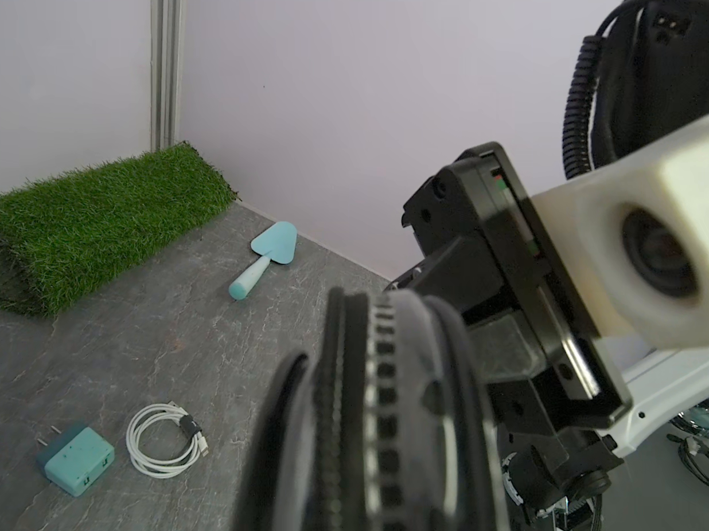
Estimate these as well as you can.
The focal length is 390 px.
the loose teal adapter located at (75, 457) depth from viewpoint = 33.8 centimetres
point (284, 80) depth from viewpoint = 66.0 centimetres
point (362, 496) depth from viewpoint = 6.0 centimetres
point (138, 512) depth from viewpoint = 34.7 centimetres
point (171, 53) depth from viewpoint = 68.5 centimetres
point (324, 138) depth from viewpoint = 68.2 centimetres
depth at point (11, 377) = 39.2 centimetres
